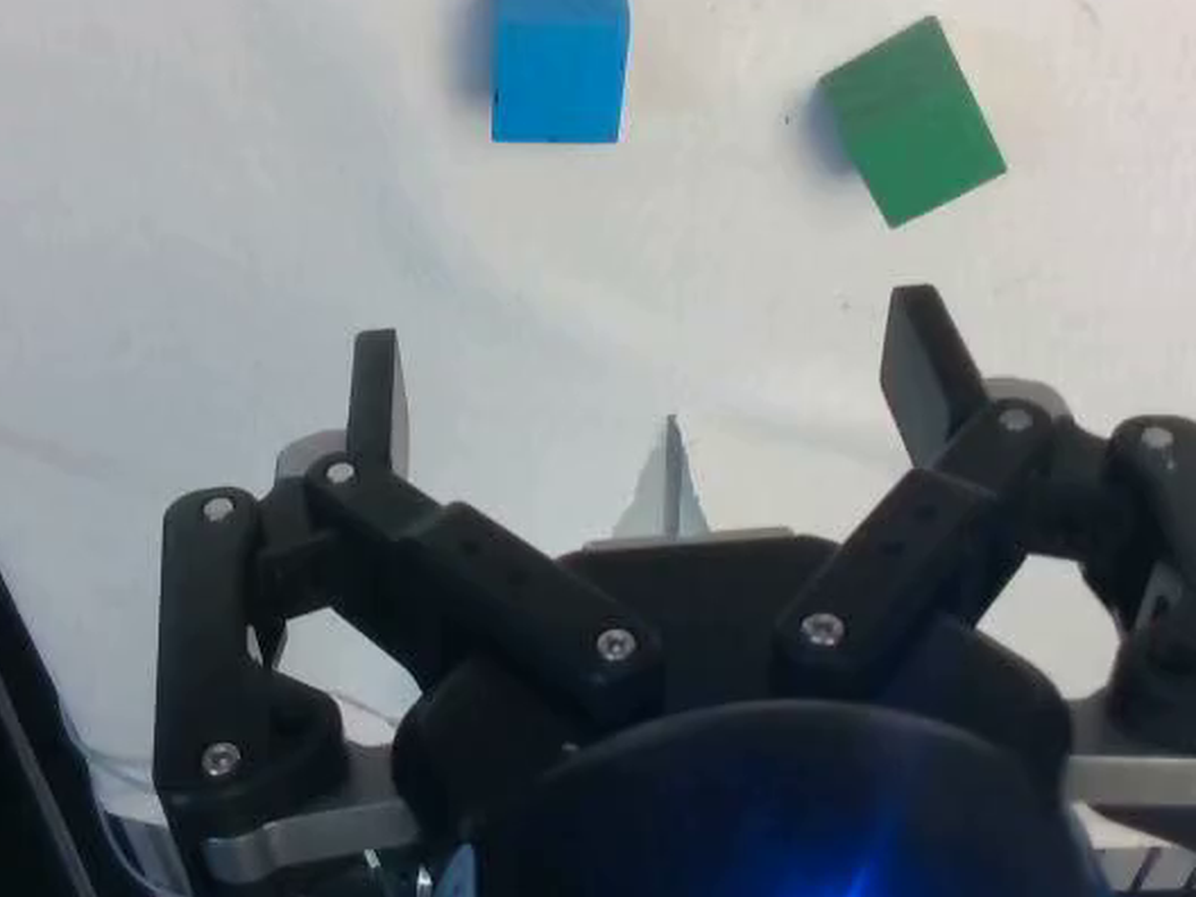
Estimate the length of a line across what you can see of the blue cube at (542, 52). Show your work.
Actual span ~ 4.7 cm
Opposite edges: (497, 52), (626, 52)
Apparent span = 626 - 497 = 129 px
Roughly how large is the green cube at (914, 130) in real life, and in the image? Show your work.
Actual span ~ 6.8 cm
Opposite edges: (873, 47), (949, 199)
Apparent span = sqrt((949 - 873)**2 + (199 - 47)**2) = 170 px
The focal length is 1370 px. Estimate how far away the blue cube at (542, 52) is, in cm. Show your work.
Distance from the camera = focal length * actual span / apparent span = 1370 * 4.7 / 129 = 49.9 cm
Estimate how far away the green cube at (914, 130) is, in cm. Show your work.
Distance from the camera = focal length * actual span / apparent span = 1370 * 6.8 / 170 = 54.8 cm
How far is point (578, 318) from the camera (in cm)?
65.5
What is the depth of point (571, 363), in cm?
67.5
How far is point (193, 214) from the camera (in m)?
0.618
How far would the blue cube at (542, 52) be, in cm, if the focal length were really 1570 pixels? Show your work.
Distance from the camera = focal length * actual span / apparent span = 1570 * 4.7 / 129 = 57.2 cm
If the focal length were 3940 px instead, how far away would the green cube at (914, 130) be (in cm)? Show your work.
Distance from the camera = focal length * actual span / apparent span = 3940 * 6.8 / 170 = 157.6 cm
